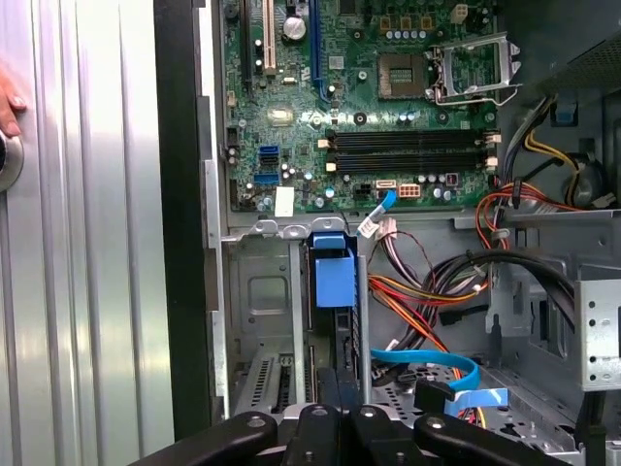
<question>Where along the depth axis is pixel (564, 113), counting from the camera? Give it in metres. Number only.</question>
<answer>0.356</answer>
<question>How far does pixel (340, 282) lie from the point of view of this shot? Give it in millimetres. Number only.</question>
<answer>206</answer>
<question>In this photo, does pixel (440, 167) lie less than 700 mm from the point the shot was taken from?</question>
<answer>yes</answer>
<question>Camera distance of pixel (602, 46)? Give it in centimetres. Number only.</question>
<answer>24.1</answer>
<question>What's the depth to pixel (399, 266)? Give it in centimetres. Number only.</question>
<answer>32.8</answer>
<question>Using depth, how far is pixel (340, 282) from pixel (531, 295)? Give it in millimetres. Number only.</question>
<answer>243</answer>
